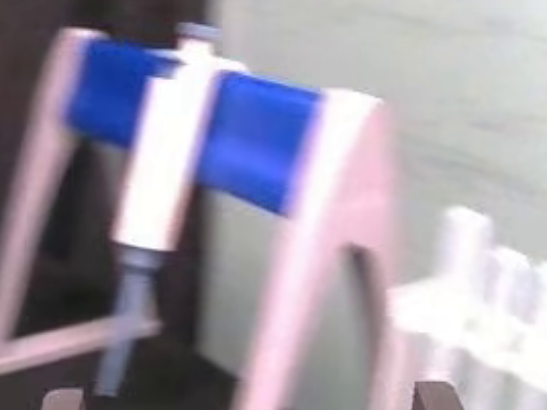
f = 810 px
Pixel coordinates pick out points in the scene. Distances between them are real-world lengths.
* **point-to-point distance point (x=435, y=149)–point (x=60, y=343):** 42 centimeters
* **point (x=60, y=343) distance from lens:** 67 centimeters
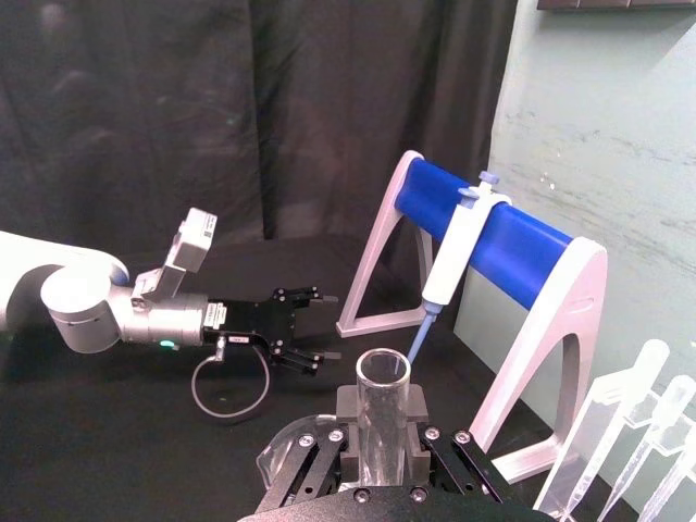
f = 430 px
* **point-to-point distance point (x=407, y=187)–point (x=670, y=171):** 40 centimeters
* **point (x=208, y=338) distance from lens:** 46 centimeters
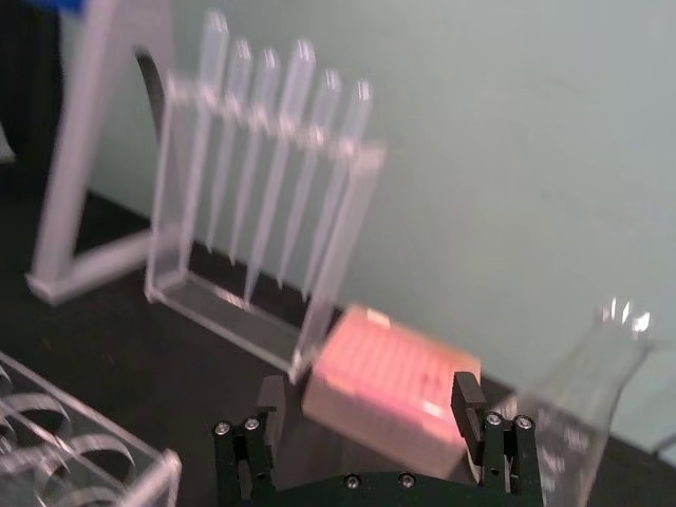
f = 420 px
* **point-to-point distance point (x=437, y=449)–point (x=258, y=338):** 17 centimeters
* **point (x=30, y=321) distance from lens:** 31 centimeters
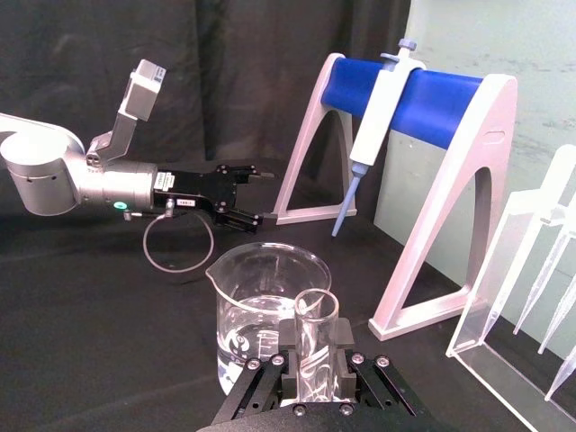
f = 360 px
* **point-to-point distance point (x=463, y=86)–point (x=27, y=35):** 72 centimeters
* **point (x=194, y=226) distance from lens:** 57 centimeters
